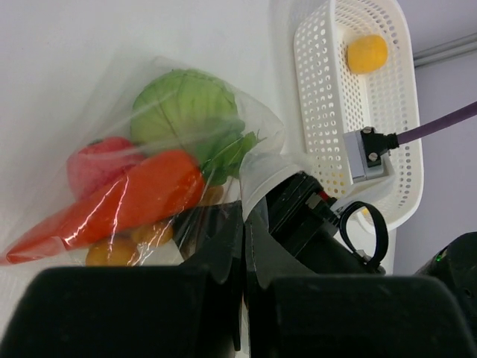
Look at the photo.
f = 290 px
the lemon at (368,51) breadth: 63mm
